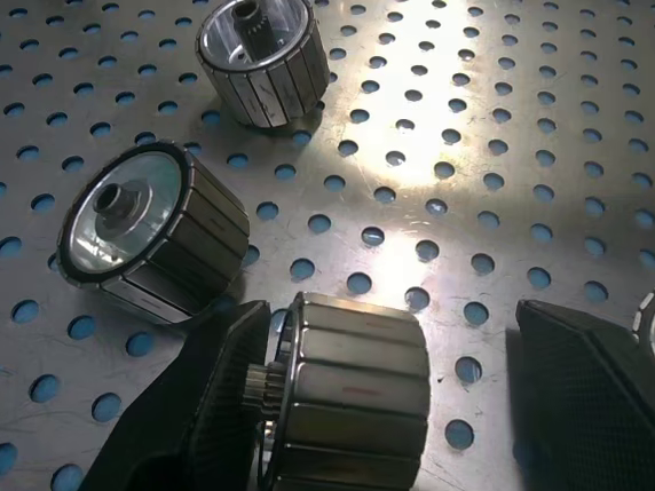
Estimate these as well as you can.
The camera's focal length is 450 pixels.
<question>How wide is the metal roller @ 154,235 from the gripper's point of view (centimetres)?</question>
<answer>4.0</answer>
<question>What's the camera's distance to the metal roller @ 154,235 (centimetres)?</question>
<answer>9.0</answer>
